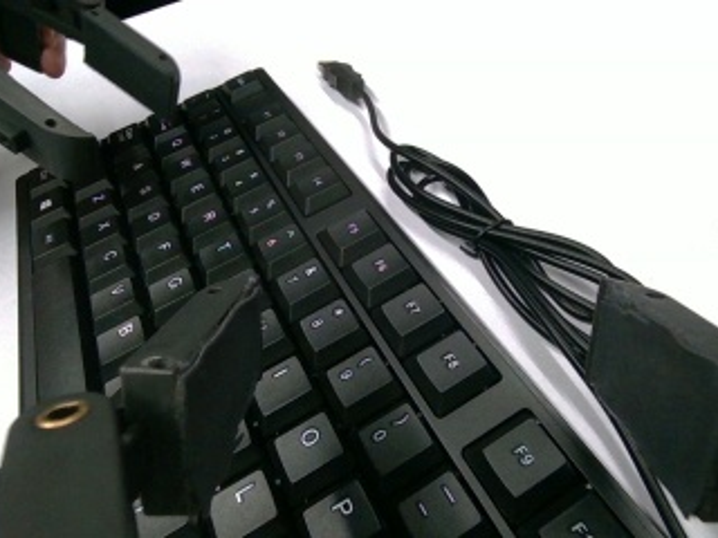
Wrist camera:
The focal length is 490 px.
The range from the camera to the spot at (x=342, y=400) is 12 cm.
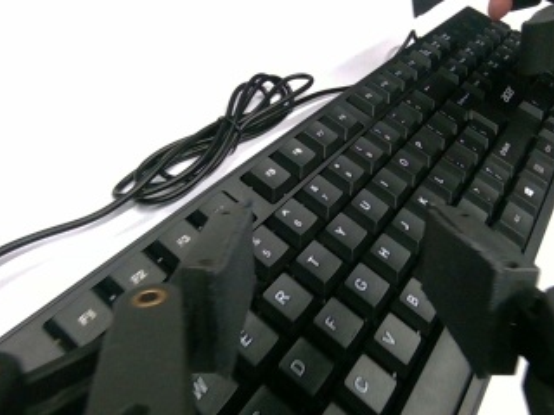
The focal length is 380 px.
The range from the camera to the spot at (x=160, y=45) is 25 cm.
